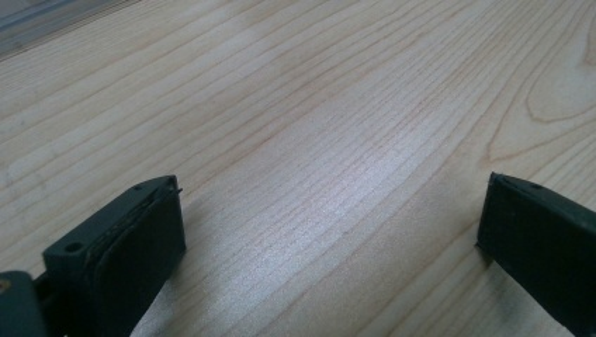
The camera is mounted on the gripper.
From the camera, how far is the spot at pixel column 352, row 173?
I'd estimate 10.6 centimetres.
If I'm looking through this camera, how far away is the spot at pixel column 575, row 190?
Roughly 10.2 centimetres.
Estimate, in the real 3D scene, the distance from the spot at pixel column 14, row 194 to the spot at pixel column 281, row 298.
It's about 9.9 centimetres.
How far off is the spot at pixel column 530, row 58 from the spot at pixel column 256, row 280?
Estimated: 14.3 centimetres.
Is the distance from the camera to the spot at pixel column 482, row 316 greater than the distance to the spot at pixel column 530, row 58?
No.
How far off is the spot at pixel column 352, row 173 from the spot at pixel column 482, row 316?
Estimated: 5.6 centimetres.
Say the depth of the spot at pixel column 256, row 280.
Estimated at 9.1 centimetres.
